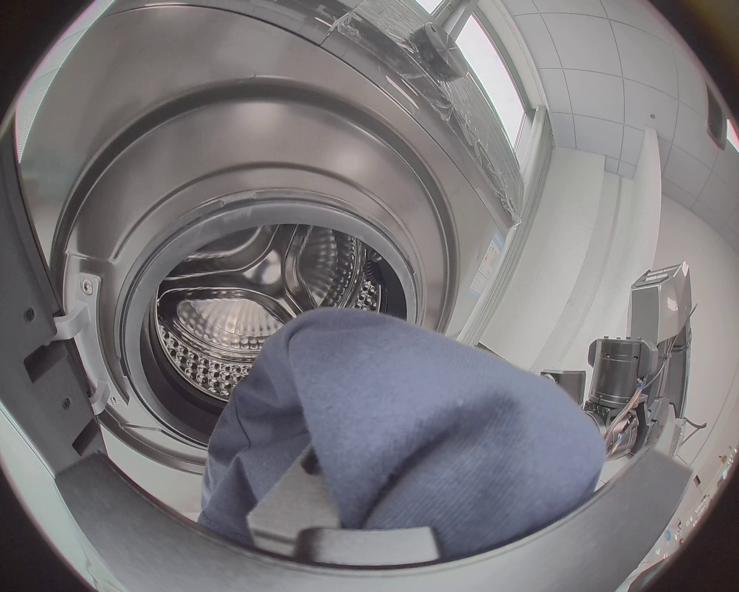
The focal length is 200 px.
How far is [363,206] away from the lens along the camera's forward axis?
0.152m

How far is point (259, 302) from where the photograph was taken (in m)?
0.419

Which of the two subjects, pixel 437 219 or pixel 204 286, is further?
pixel 204 286

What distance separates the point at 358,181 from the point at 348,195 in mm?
14

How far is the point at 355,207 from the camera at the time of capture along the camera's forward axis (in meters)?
0.146

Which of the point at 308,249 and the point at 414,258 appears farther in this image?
the point at 308,249

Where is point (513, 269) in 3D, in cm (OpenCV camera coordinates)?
(161.0, -29.3, 192.0)

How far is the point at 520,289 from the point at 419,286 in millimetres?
2323

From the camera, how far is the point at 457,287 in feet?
0.900

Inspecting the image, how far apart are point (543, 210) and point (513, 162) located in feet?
7.719

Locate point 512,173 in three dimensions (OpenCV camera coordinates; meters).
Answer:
(0.218, -0.187, 0.234)

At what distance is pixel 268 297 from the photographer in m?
0.422

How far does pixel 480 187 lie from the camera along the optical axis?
0.668ft

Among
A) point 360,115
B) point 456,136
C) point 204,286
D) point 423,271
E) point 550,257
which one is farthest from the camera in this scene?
point 550,257

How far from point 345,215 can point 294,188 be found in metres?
0.041

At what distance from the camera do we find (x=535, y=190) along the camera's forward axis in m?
1.527

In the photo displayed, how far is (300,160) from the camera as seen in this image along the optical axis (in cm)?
11.3
